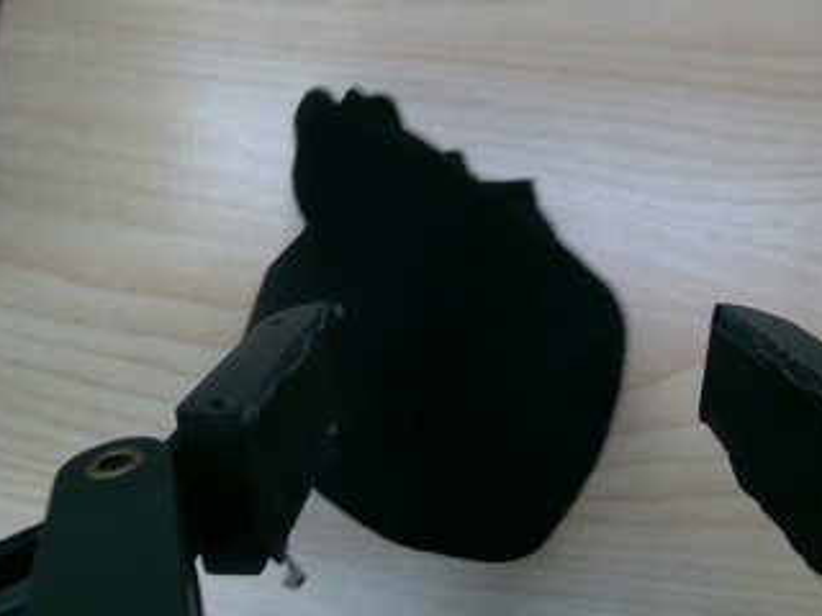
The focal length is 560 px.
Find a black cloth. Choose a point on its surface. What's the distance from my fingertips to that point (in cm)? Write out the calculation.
Where the fingertips would meet: at (518, 340), depth ≈ 11.2 cm
Black cloth: at (481, 334), depth ≈ 15.0 cm
Forward = object depth − fingertip depth = 15.0 − 11.2 = 3.8 cm
Right of the fingertips ≈ -0.7 cm
Down from the fingertips ≈ 0.1 cm
Straight-line distance = √(forward² + right² + down²) = √(3.8² + (-0.7)² + 0.1²) = 3.9 cm
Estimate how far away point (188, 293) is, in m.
0.162
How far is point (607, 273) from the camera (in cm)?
15.7
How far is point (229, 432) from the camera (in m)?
0.066
